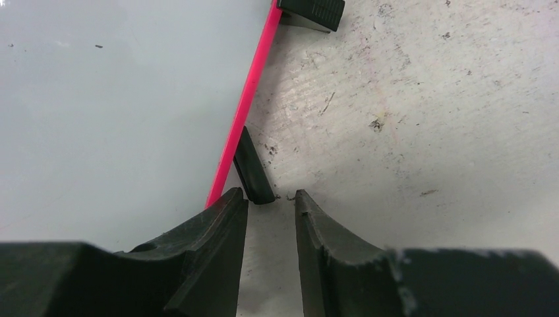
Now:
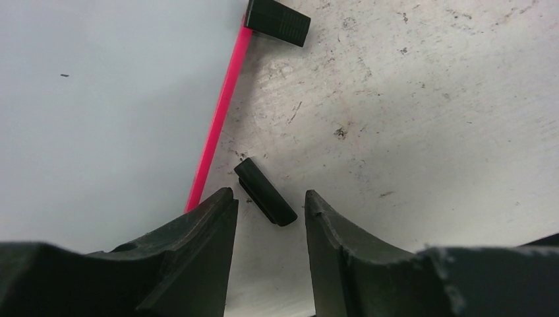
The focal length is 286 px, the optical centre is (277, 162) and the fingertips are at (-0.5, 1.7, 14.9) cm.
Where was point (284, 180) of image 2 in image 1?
[315, 176]
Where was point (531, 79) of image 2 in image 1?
out of view
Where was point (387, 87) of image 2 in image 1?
[428, 75]
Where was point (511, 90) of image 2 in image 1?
out of view
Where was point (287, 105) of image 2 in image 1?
[319, 97]
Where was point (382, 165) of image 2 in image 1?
[423, 160]
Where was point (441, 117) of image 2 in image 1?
[492, 107]
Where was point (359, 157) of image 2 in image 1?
[397, 151]
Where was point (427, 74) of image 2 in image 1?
[473, 60]
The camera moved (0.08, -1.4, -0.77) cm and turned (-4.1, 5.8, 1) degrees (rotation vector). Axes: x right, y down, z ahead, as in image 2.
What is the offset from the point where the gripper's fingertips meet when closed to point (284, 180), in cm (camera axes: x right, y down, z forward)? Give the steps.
In image 1: (315, 176)
Lens distortion: small
Without the rotation = (315, 176) rotated by (4.1, -5.8, -1) degrees = (286, 155)
Parallax in y = 155 - 180 = -25 px
Pixels from centre = 155 - 162 = -7 px
Depth = (focal length × move down - pixels from centre × move ahead) / parallax = (286 × (-1.4) - (-7) × (-0.77)) / (-25) = (-400.4 - 5.39) / (-25) = -405.79 / (-25) = 16.2 cm
Right of the camera = (x - centre x) × depth / focal length = (284 - 277) × 16.2 / 286 = 0.4 cm
Down from the camera = (y - centre y) × depth / focal length = (180 - 162) × 16.2 / 286 = 1.0 cm
From the fingertips = (right, down, depth) - fingertips = (0.4, 1.0, 16.2) - (-0.5, 1.7, 14.9) = (0.9, -0.7, 1.3) cm
Between the fingers? maybe
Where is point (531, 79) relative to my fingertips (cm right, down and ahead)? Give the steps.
In image 1: out of view, so can't triangulate
Depth by eye ≈ 14.1 cm
Right of the camera ≈ 12.7 cm
Down from the camera ≈ -4.1 cm
From the fingertips = (right, down, depth) - fingertips = (12.7, -4.1, 14.1) - (-0.5, 1.7, 14.9) = (13.2, -5.8, -0.8) cm
Between the fingers? no
